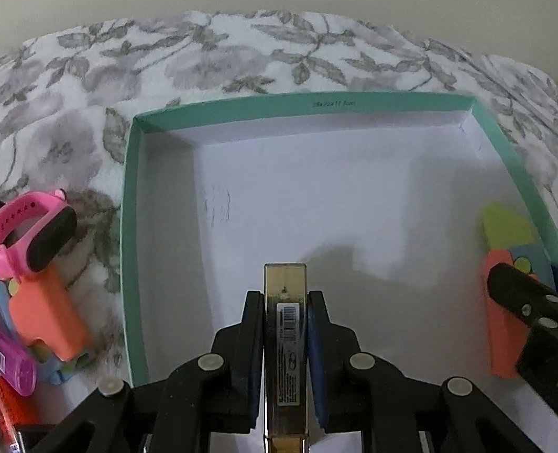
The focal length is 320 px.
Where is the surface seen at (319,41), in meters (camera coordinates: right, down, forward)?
(0.035, -0.161, 0.246)

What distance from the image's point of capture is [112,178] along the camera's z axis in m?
0.17

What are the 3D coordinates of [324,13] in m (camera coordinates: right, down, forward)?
(0.046, -0.215, 0.273)

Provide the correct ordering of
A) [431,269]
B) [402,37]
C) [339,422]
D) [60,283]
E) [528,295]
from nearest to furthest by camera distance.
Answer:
[339,422]
[528,295]
[60,283]
[431,269]
[402,37]

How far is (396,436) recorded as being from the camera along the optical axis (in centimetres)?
5.1

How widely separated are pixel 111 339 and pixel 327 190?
13.3 cm

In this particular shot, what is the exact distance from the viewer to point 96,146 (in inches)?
6.90

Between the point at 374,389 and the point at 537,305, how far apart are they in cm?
8.3

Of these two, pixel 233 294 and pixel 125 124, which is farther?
pixel 125 124

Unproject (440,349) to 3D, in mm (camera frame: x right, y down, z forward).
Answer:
(79, 61, 136)

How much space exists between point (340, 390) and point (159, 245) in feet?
0.36

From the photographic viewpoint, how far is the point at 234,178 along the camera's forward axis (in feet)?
0.56

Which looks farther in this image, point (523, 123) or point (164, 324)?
point (523, 123)

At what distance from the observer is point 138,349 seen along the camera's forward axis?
0.11m

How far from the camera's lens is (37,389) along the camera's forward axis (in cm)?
10.9

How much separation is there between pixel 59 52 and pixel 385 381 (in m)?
0.35

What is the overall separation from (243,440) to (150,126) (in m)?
0.16

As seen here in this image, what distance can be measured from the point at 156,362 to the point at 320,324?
0.08 metres

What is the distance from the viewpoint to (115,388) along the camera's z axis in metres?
0.06

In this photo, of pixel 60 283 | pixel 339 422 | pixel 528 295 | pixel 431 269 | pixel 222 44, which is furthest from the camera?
pixel 222 44

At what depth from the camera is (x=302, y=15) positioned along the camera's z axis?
267 mm

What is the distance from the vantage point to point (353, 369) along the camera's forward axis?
0.241ft

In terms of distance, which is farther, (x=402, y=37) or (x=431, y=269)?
(x=402, y=37)
